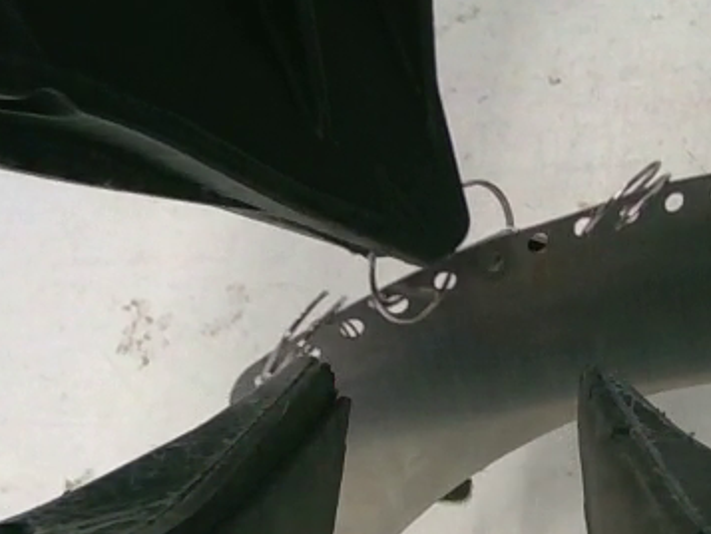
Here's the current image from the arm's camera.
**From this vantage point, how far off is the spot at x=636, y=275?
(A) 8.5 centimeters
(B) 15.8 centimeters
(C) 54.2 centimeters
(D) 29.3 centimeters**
B

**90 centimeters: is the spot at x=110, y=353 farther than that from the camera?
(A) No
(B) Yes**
A

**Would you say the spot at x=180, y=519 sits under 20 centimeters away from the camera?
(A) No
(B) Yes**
B

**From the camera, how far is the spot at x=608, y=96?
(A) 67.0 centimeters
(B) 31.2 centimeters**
B

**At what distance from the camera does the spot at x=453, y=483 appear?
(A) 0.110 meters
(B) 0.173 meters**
B

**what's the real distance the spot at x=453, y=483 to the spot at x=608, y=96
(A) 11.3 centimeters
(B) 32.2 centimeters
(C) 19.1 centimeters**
C

